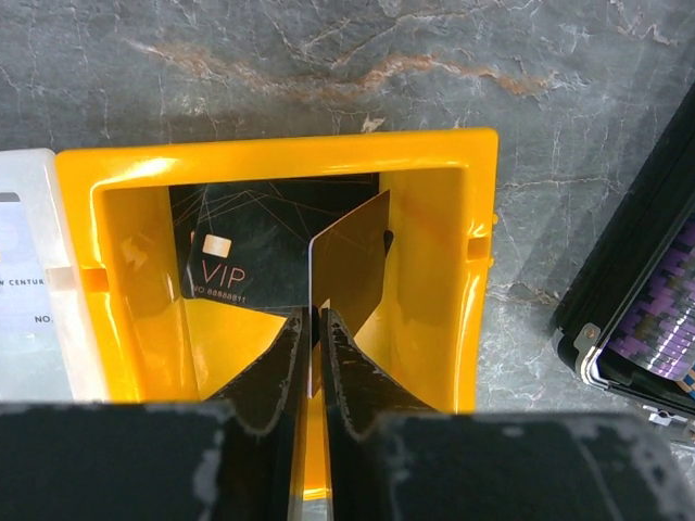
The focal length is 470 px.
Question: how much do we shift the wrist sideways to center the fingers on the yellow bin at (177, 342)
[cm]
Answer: Left: 6.0cm

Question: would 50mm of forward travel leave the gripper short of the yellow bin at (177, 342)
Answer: Nope

